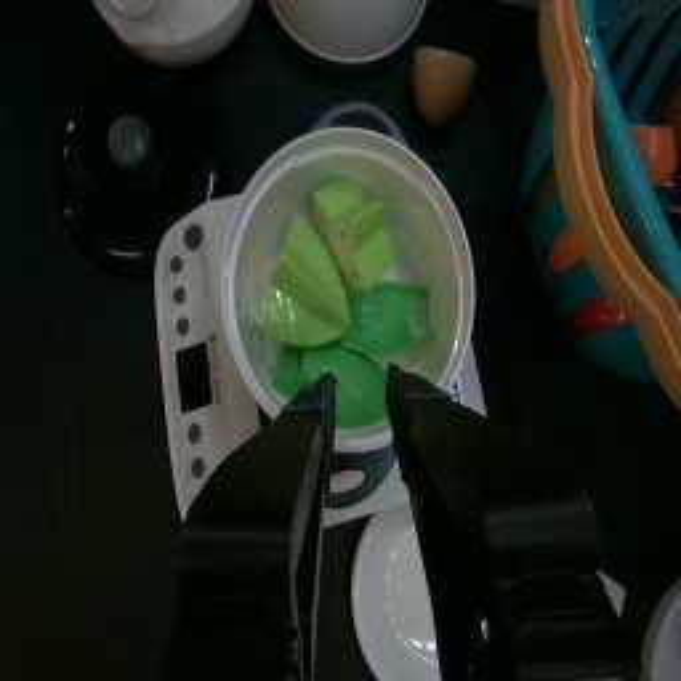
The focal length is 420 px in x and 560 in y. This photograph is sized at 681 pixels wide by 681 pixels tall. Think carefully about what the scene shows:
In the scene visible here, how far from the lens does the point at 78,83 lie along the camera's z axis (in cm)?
28.8

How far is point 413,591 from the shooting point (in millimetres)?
240

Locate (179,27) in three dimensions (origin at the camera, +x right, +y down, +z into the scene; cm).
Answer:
(-10.3, -14.8, 26.2)

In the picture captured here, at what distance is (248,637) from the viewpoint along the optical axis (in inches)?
2.60

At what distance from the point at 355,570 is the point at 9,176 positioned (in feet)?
0.951

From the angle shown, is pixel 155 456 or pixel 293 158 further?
pixel 155 456

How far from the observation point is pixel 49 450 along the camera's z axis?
24.1 centimetres

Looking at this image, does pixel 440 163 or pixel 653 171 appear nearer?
pixel 653 171

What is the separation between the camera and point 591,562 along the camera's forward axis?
0.071 metres

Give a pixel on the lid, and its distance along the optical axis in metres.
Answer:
(121, 147), 0.246 metres

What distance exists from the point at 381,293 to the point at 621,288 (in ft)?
0.327

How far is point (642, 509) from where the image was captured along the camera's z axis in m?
0.262

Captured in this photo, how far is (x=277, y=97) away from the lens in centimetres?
29.7

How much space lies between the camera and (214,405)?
0.732ft

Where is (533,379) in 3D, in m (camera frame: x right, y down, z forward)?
(0.125, 0.020, 0.273)

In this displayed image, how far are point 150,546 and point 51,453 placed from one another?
0.235 feet

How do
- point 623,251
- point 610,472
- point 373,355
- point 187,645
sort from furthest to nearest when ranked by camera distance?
point 610,472 > point 373,355 > point 623,251 > point 187,645

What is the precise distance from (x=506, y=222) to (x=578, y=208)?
13.7 centimetres
